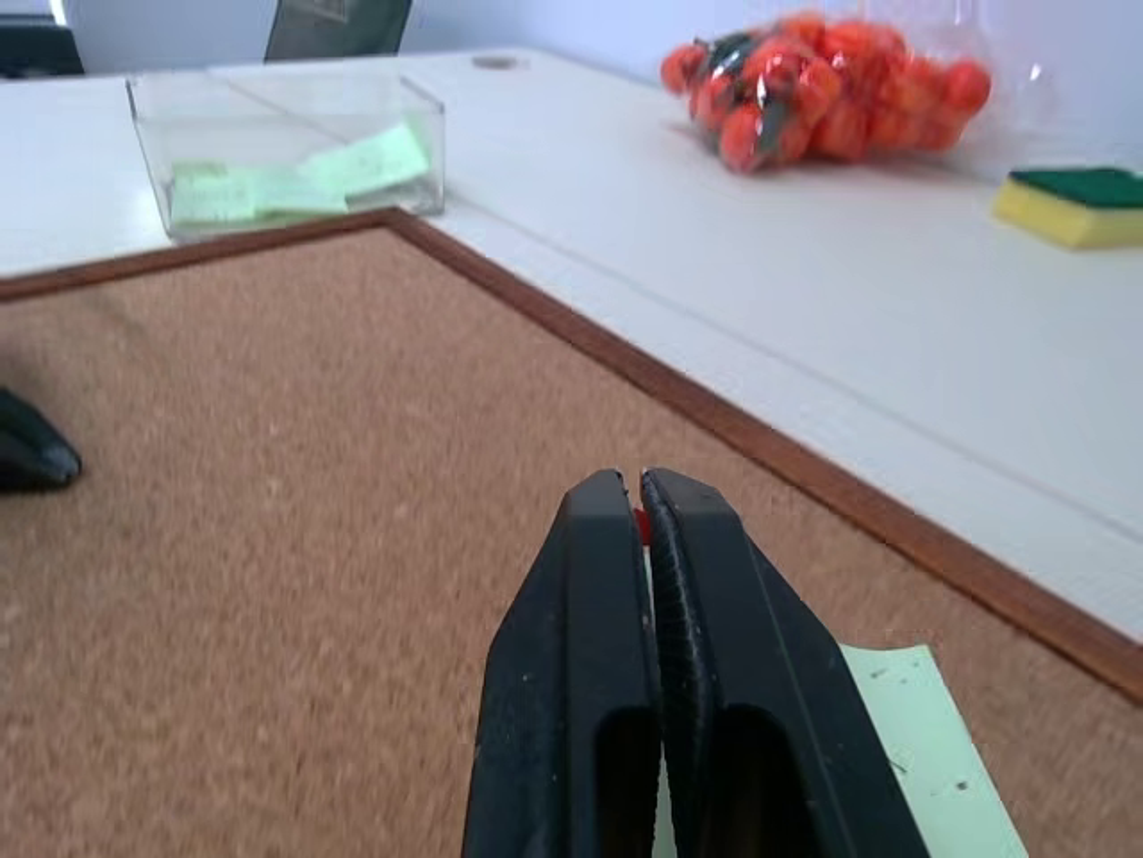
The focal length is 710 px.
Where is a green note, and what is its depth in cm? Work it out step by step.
Position in the image: (370, 165)
Opposite edges: (316, 183), (422, 146)
Size in pixels = sqrt((422 - 316)^2 + (183 - 146)^2) = 112 px
True size: about 6.0 cm
Distance = focal length * true size / size in pixels = 710 * 6.0 / 112 = 38.0 cm
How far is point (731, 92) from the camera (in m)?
0.480
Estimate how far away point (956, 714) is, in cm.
14.4
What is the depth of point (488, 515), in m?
0.182
